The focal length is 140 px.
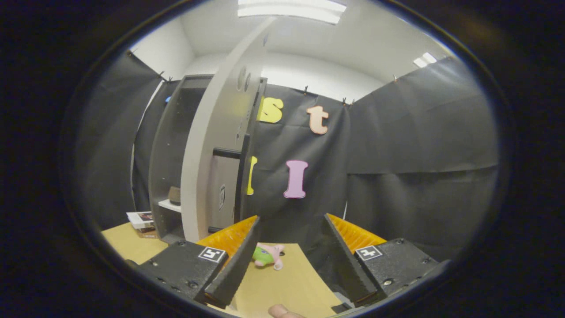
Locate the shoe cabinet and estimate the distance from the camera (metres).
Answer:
[170,145], 0.485 metres

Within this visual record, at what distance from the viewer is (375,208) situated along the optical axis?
2.693ft

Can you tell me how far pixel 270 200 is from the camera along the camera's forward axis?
3.566ft

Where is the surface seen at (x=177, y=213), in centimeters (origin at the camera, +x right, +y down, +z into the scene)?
(-58.6, 30.1, 57.2)

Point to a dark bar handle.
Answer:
(227, 153)

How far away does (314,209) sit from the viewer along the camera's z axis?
3.732 feet

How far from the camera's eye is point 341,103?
4.044 feet

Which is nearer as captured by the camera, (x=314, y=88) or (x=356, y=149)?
(x=356, y=149)

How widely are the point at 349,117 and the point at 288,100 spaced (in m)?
0.60

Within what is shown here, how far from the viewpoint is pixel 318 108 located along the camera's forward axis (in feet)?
3.87

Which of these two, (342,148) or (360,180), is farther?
(342,148)

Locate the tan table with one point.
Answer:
[282,282]

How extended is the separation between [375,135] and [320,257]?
1.36 m

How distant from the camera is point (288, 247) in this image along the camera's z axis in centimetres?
84.3

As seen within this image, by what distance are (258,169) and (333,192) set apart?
657mm

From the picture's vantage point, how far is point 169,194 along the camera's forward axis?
44.1cm

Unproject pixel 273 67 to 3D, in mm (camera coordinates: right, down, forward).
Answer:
(-166, -1351, 1378)

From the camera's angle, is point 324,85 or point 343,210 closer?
point 343,210

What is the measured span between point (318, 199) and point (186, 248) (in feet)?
3.82

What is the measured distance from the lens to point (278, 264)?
600 mm
